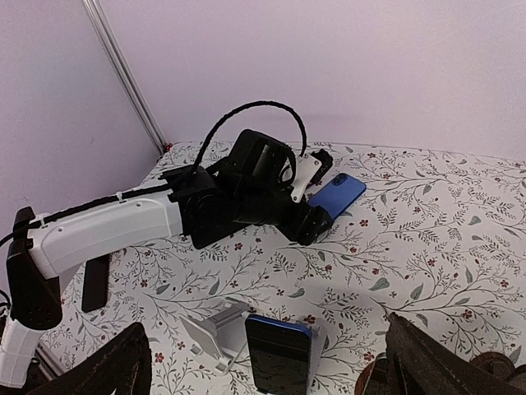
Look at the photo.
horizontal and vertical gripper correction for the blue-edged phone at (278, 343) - Right by 1 centimetre, down by 16 centimetres.
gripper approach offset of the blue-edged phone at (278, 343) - 11 centimetres.
